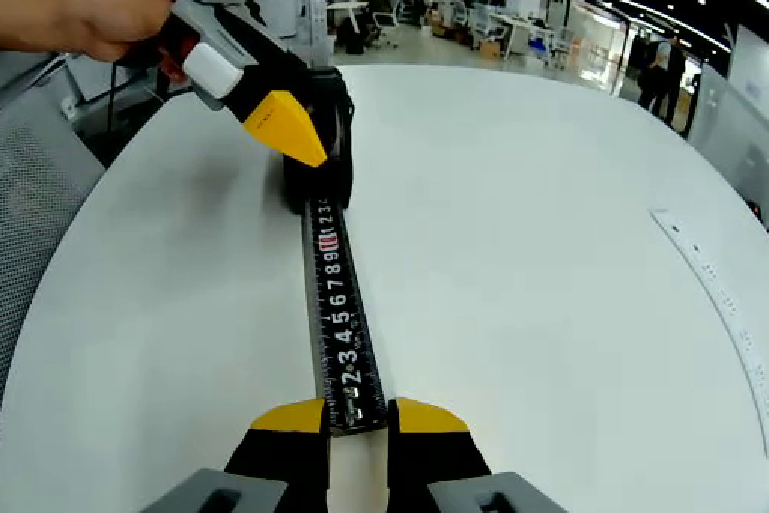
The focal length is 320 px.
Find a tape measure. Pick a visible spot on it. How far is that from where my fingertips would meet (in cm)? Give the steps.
Where the fingertips would meet: at (369, 387), depth ~ 12.5 cm
Tape measure: at (354, 399), depth ~ 10.9 cm
Ahead = object depth - fingertip depth = 10.9 - 12.5 = -1.6 cm
Right of the fingertips ~ -0.6 cm
Down from the fingertips ~ -0.3 cm
Total distance = sqrt(ahead**2 + right**2 + down**2) = sqrt((-1.6)**2 + (-0.6)**2 + (-0.3)**2) = 1.7 cm
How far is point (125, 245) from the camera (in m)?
0.191
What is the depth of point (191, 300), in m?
0.160
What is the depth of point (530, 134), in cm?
31.3
